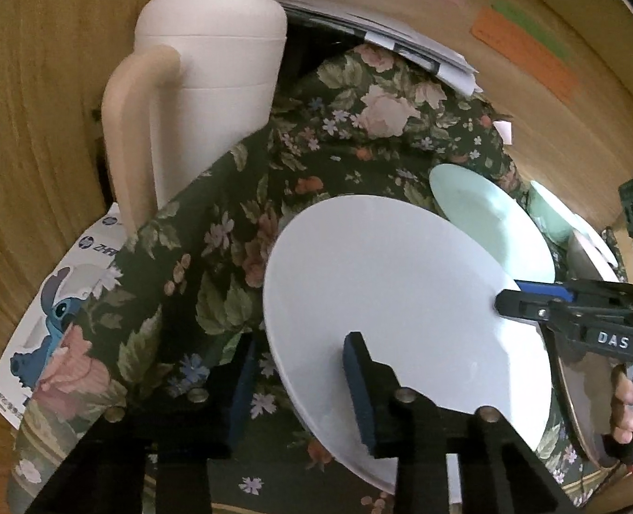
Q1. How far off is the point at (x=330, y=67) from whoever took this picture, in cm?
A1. 21.8 cm from the camera.

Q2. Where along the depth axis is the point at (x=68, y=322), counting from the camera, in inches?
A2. The point at (x=68, y=322) sits about 3.6 in away.

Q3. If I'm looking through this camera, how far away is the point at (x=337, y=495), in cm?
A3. 9.9 cm, roughly.

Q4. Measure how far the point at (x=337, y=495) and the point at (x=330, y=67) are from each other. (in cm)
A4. approx 30.6 cm

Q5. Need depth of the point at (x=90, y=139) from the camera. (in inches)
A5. Somewhere near 4.2 in.

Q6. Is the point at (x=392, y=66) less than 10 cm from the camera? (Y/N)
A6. N

